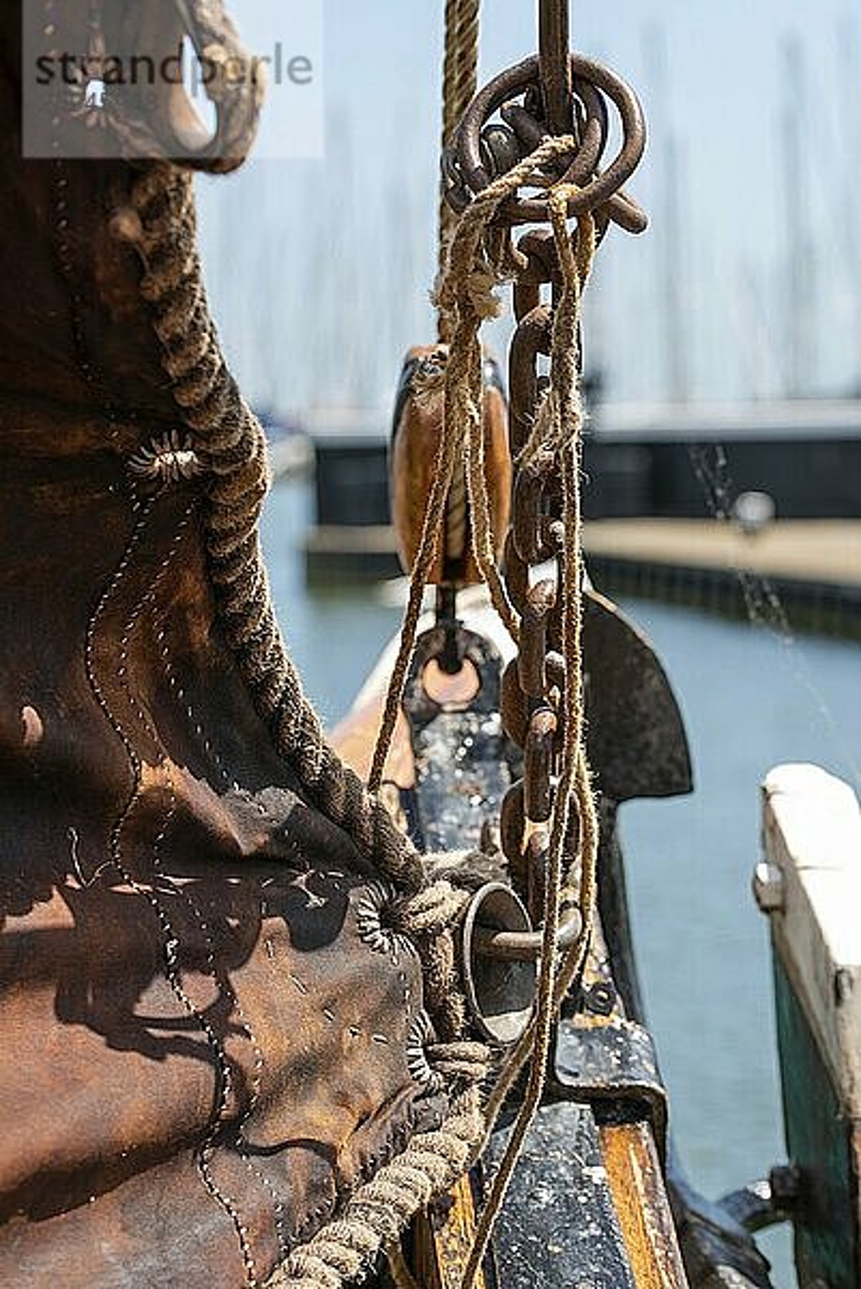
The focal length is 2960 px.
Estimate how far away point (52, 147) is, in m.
1.655
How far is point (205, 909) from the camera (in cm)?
189.6
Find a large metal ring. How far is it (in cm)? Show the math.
Location: (520, 87)
Edge pixels: (456, 142), (645, 134)
Span in the image = sqrt((645 - 456)^2 + (142 - 134)^2) = 189 px
Real span ≈ 12.3 cm
Depth = focal length * real span / span in the image = 2960 * 12.3 / 189 = 192.6 cm
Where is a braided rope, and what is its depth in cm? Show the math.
Location: (241, 514)
Edge pixels: (138, 179), (402, 888)
Span in the image = sqrt((402 - 138)^2 + (888 - 179)^2) = 757 px
Real span ≈ 47.2 cm
Depth = focal length * real span / span in the image = 2960 * 47.2 / 757 = 184.6 cm
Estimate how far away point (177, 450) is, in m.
1.797
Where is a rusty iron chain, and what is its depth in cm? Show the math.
Location: (535, 478)
Edge pixels: (509, 948), (548, 1)
Span in the image = sqrt((548 - 509)^2 + (948 - 1)^2) = 948 px
Real span ≈ 64.1 cm
Depth = focal length * real span / span in the image = 2960 * 64.1 / 948 = 200.1 cm
